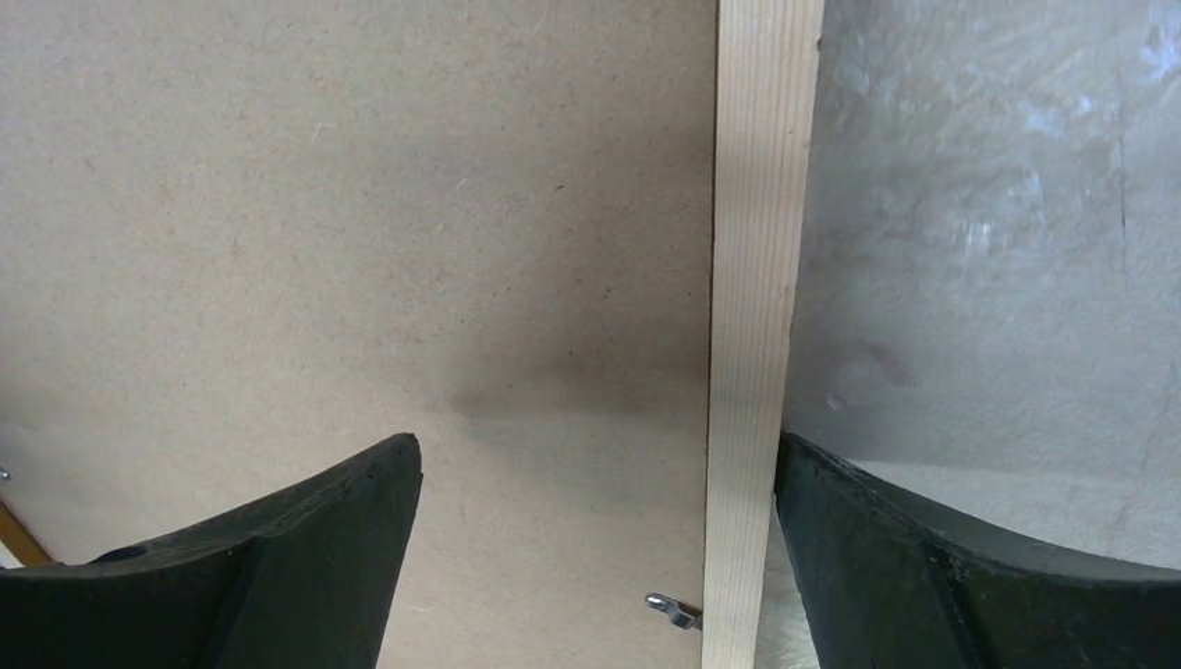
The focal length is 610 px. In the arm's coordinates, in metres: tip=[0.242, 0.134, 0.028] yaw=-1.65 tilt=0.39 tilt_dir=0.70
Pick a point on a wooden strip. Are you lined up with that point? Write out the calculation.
Wooden strip: pixel (769, 28)
Spot straight below the gripper: (604, 426)
Offset right in the picture ≈ 0.029 m
Offset up in the picture ≈ 0.093 m
Picture right, in the arm's axes = (cos(yaw), sin(yaw)) = (cos(-1.65), sin(-1.65)) = (-0.079, -0.997)
Picture up, in the arm's axes = (-sin(yaw), cos(yaw)) = (0.997, -0.079)
Move = offset right × picture right + offset up × picture up = 0.029 × (-0.079, -0.997) + 0.093 × (0.997, -0.079) = (0.090, -0.036) m
New position = tip + move = (0.242, 0.134) + (0.090, -0.036) = (0.332, 0.098) m
Length of the move = √(0.090² + (-0.036)²) = 0.097 m
Lined up (within 0.02 m)? 0.097 ≥ 0.02, so no
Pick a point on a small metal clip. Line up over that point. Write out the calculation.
Small metal clip: pixel (683, 613)
Spot straight below the gripper: (604, 426)
Offset right in the picture ≈ 0.026 m
Offset up in the picture ≈ -0.069 m
Picture right, in the arm's axes = (cos(yaw), sin(yaw)) = (cos(-1.65), sin(-1.65)) = (-0.079, -0.997)
Picture up, in the arm's axes = (-sin(yaw), cos(yaw)) = (0.997, -0.079)
Move = offset right × picture right + offset up × picture up = 0.026 × (-0.079, -0.997) + (-0.069) × (0.997, -0.079) = (-0.071, -0.020) m
New position = tip + move = (0.242, 0.134) + (-0.071, -0.020) = (0.171, 0.114) m
Length of the move = √((-0.071)² + (-0.020)²) = 0.074 m
Lined up to begin with (within 0.02 m)? 0.074 ≥ 0.02, so no
